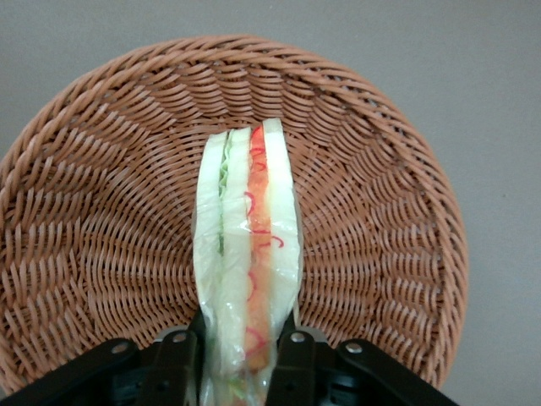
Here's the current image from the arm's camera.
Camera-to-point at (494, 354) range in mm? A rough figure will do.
263
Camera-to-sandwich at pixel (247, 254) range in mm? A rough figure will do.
141
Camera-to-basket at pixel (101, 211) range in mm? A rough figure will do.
234
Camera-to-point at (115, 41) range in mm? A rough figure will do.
232
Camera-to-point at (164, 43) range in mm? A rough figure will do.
180
